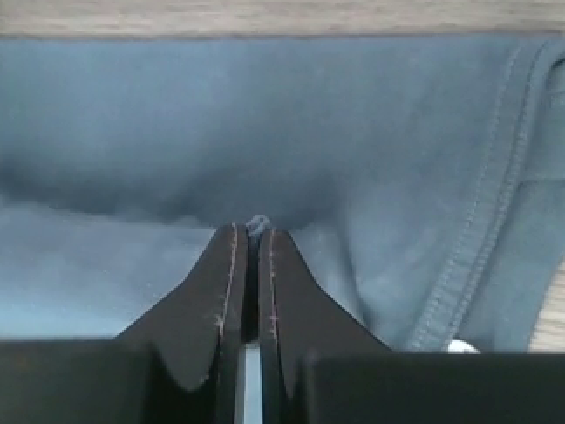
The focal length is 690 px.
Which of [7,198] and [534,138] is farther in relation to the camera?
[7,198]

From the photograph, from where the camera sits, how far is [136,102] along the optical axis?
258mm

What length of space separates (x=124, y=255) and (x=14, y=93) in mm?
99

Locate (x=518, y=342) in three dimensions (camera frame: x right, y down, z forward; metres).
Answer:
(0.069, 0.038, 0.205)

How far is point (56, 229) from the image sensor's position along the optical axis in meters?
0.261

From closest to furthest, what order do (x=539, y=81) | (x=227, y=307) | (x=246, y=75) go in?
(x=227, y=307)
(x=539, y=81)
(x=246, y=75)

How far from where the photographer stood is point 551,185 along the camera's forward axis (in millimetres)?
194

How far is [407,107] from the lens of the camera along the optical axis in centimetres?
21.0

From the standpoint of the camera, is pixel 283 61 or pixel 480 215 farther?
pixel 283 61

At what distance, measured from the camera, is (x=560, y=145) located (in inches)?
7.46

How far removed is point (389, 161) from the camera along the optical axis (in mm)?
215

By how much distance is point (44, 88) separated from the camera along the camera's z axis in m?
0.279

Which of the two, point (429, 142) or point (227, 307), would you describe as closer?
point (227, 307)

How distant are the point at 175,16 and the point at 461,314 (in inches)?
5.56

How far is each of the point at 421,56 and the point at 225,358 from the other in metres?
0.150

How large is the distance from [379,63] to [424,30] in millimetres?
17

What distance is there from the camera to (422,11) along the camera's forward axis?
0.202m

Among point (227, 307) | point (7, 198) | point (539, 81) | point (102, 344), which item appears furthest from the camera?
point (7, 198)

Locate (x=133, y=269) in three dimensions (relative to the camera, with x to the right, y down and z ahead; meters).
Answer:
(-0.051, 0.019, 0.236)

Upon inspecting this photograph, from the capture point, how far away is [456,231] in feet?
0.674

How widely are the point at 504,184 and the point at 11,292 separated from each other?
0.168m

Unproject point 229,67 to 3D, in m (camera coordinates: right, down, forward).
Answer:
(-0.019, -0.051, 0.236)
